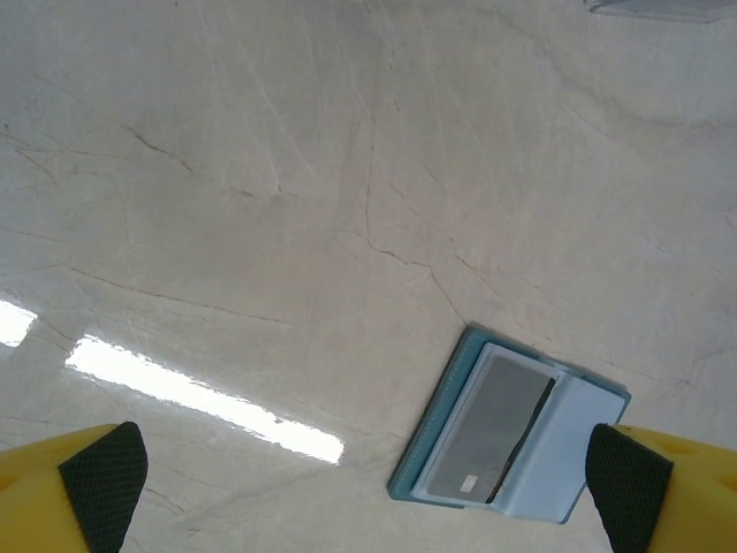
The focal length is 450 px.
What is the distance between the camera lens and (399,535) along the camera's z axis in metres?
0.263

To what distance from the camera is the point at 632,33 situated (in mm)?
235

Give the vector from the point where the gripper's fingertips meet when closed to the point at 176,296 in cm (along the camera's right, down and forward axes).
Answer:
(-7.4, -2.8, 8.7)

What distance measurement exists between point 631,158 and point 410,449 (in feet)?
0.680

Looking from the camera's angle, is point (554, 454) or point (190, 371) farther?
point (554, 454)

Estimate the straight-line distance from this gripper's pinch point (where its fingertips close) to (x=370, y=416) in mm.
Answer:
144

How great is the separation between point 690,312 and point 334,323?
0.890 ft

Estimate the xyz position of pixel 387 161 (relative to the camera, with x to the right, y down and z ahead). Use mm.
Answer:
(11, -51, 200)

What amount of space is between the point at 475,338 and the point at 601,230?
0.103 meters

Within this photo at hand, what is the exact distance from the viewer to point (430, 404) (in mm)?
246

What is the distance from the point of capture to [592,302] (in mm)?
277

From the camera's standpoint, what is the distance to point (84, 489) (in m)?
0.074

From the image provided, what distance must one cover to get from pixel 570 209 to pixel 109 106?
22.4 centimetres

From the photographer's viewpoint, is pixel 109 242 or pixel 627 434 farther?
pixel 109 242

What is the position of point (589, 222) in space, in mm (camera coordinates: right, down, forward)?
(130, -32, 258)

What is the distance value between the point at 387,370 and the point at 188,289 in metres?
0.104

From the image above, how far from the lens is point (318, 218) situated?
19.4 centimetres

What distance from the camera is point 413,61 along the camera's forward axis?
0.631 feet

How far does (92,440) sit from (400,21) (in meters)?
0.183

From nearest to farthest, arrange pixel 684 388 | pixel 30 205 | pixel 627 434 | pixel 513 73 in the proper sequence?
pixel 627 434 < pixel 30 205 < pixel 513 73 < pixel 684 388

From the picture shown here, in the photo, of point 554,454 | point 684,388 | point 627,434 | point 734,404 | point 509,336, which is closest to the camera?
point 627,434

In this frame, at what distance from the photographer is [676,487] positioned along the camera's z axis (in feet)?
0.222

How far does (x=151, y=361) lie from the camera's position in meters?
0.182

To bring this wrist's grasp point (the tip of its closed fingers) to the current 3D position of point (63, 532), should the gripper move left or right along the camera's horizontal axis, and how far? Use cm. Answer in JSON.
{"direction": "left", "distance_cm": 4.7}

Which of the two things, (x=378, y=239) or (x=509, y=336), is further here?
(x=509, y=336)

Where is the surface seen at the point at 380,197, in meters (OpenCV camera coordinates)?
(0.008, -0.036, 0.203)

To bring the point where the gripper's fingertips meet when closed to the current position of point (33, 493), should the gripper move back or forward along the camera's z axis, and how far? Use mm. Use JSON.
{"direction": "back", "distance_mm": 29}
